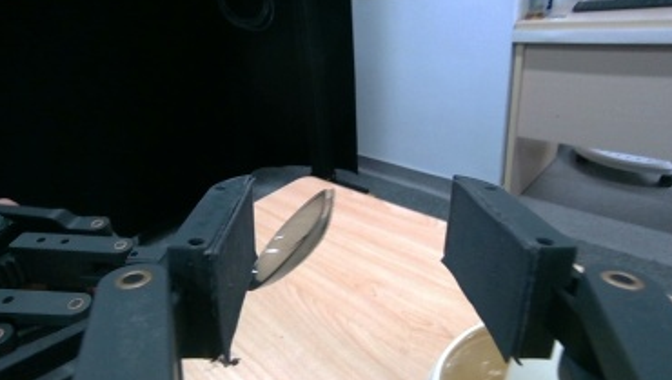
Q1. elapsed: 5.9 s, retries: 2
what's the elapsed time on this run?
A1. The elapsed time is 5.9 s.

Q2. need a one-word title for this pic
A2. Robotics

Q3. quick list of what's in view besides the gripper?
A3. A light wood tabletop, a shiny spoon-like piece, a white-rimmed round container with something brown in it, a big black panel and a pale desk behind.

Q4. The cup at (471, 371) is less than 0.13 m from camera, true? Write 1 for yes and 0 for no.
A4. 0

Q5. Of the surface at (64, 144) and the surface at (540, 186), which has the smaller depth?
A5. the surface at (64, 144)

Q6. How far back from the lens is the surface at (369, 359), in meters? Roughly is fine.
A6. about 0.4 m

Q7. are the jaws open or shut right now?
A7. open, wide apart

